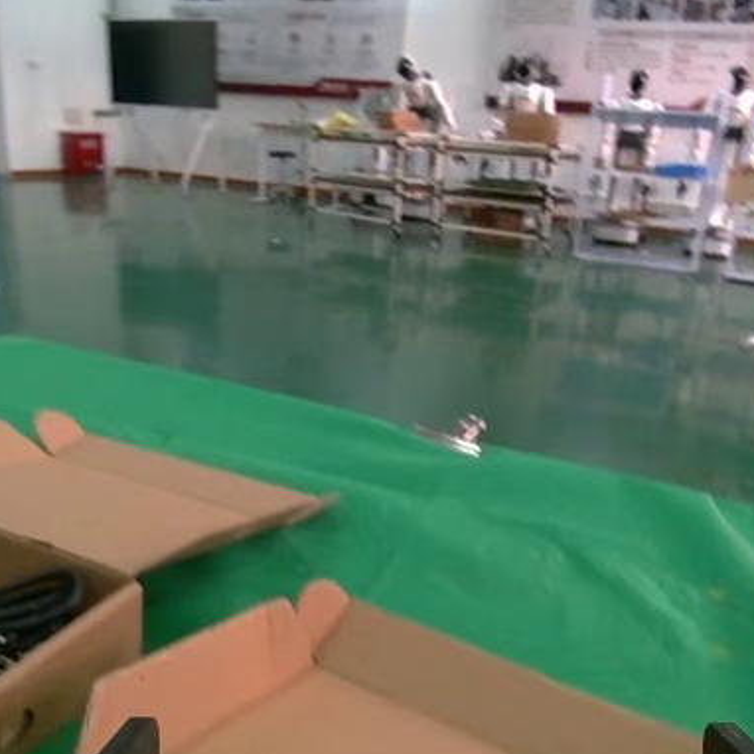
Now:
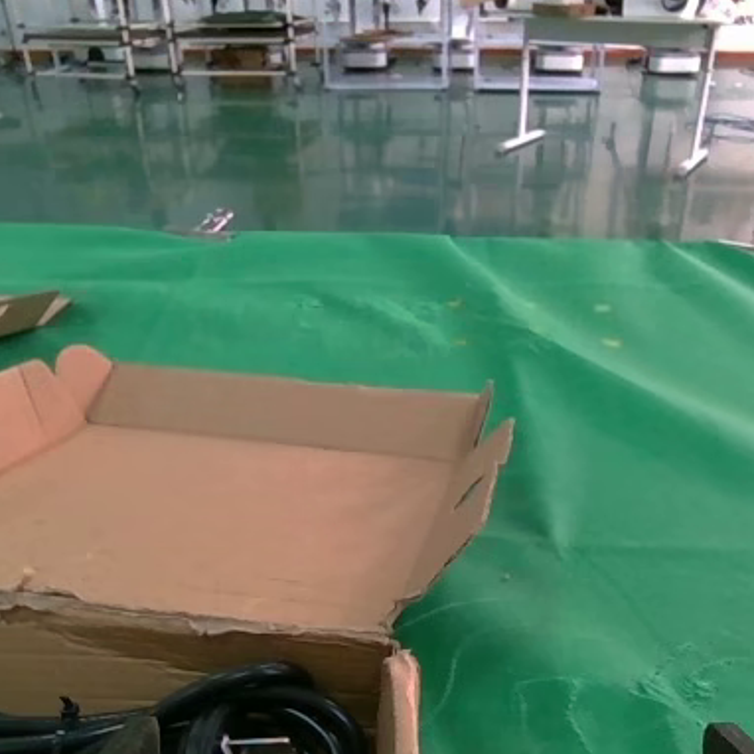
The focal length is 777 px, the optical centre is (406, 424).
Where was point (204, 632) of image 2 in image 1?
out of view
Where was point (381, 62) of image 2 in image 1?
[632, 238]
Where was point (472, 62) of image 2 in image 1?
[726, 250]
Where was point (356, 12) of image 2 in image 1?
[615, 191]
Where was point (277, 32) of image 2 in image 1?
[536, 200]
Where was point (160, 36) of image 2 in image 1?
[429, 191]
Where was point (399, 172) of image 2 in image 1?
[630, 347]
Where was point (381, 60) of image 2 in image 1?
[632, 236]
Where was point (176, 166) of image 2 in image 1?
[417, 306]
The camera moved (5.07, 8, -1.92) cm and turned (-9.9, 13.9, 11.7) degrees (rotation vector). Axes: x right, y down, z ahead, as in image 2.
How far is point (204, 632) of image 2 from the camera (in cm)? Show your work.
Same point in image 1: out of view, so can't triangulate
Depth by eye ≈ 27.1 cm
